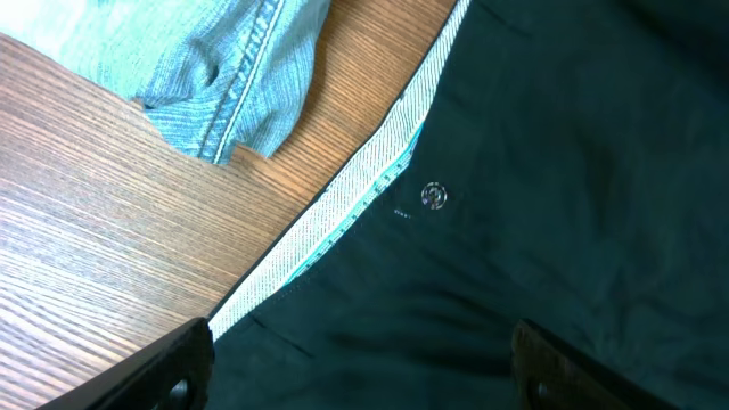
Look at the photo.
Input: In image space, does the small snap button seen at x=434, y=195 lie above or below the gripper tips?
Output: Above
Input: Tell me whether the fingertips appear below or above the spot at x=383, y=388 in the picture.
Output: Above
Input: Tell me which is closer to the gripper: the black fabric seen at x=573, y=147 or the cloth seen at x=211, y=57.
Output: The cloth
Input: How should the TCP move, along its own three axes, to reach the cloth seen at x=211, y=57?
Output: 6.6 centimetres left, 6.0 centimetres up and 10.0 centimetres forward
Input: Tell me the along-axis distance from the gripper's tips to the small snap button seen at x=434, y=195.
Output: About 12.9 centimetres
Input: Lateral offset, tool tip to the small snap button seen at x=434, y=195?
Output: 4.2 centimetres right
